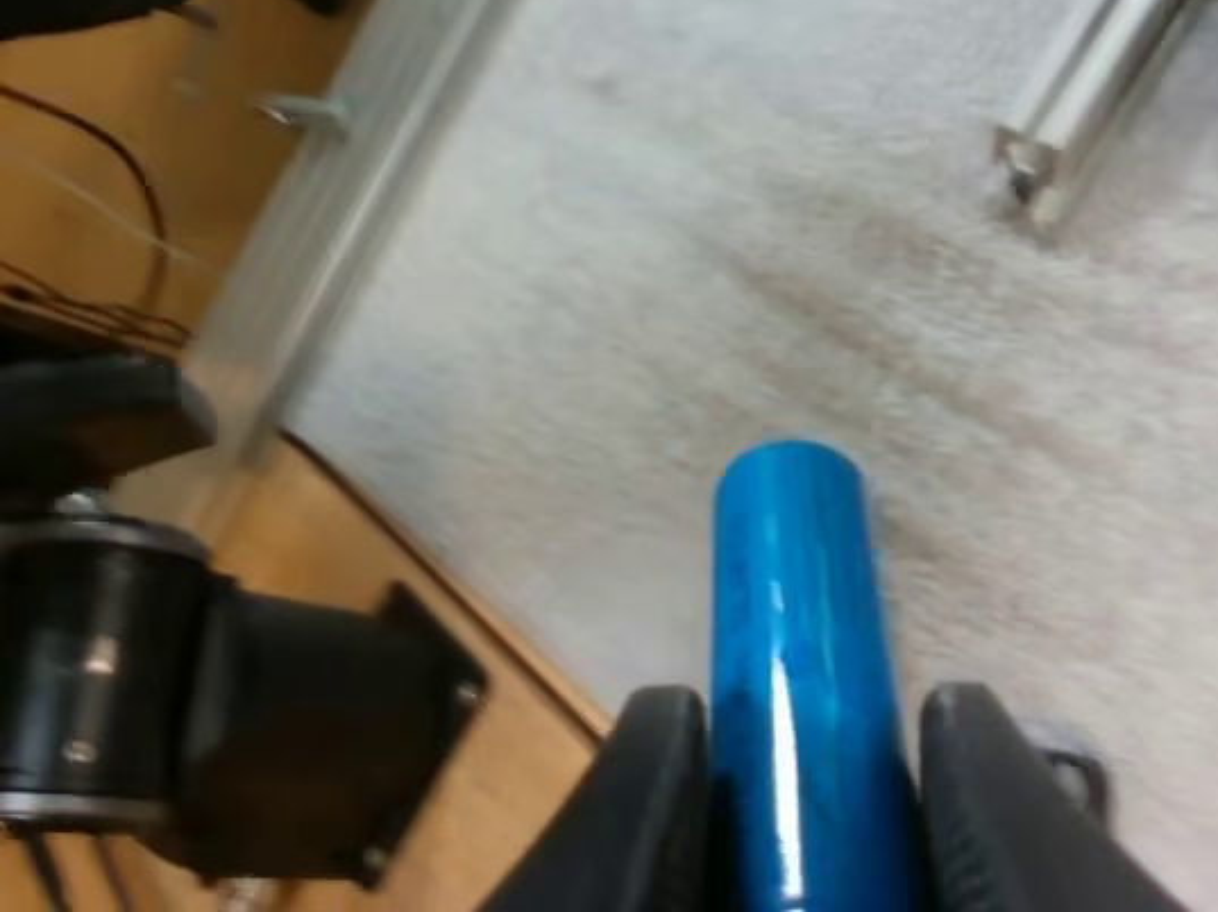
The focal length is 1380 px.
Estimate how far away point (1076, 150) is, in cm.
40.5
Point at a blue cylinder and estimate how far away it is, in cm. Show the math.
Location: (808, 770)
Endpoints: (712, 686), (891, 673)
Span in the image = √((891 − 712)² + (686 − 673)²) = 179 px
Real span ≈ 1.5 cm
Distance from the camera = focal length × real span ÷ span in the image = 1380 × 1.5 ÷ 179 = 11.6 cm
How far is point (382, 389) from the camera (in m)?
0.611
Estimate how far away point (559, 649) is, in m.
0.495
